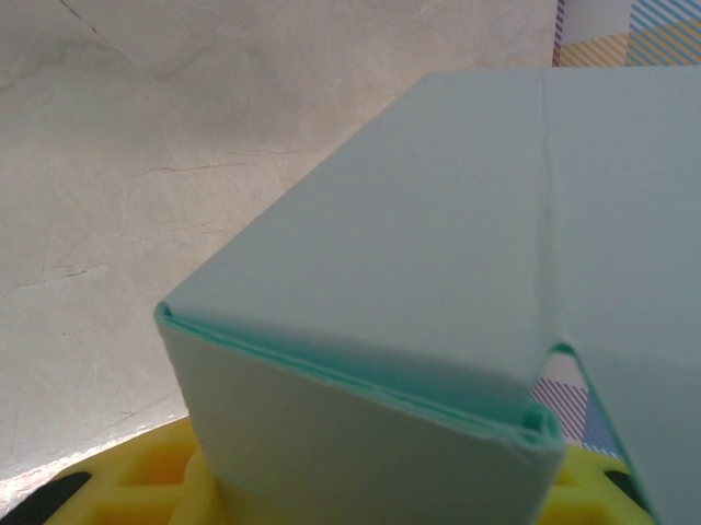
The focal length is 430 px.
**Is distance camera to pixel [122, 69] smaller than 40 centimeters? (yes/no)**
Yes.

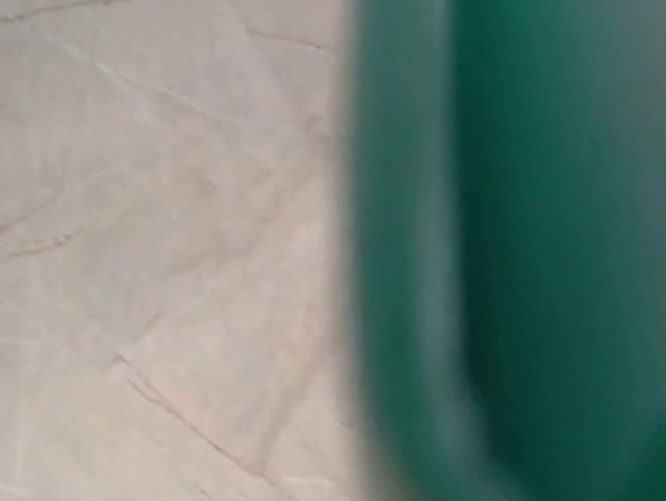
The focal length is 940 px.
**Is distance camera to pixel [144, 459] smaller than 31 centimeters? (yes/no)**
Yes.

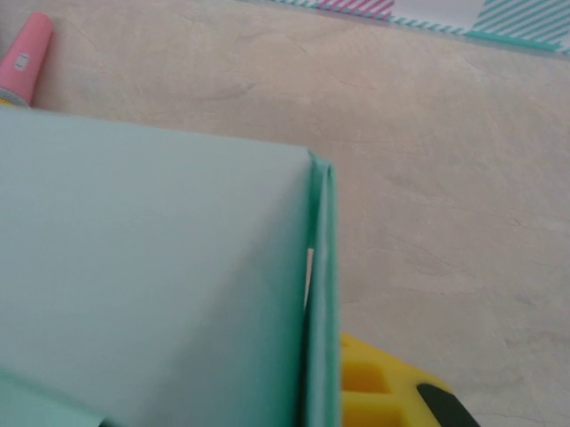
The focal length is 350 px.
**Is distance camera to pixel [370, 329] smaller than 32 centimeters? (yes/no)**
Yes.

